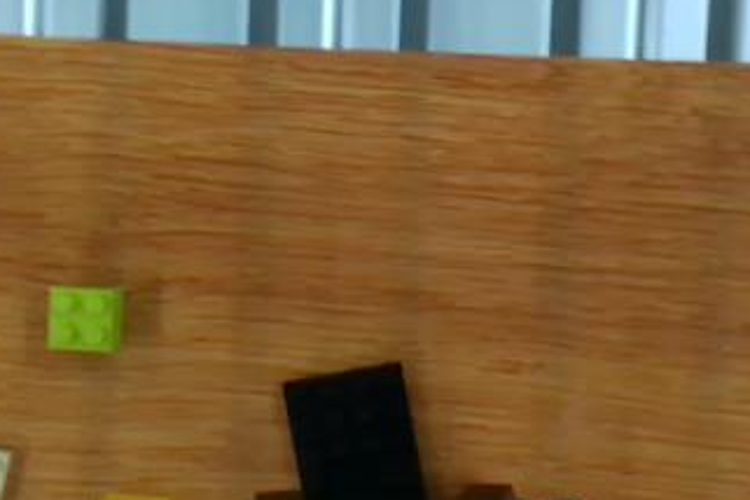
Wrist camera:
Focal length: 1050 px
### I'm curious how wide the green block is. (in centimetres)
roughly 1.8 cm

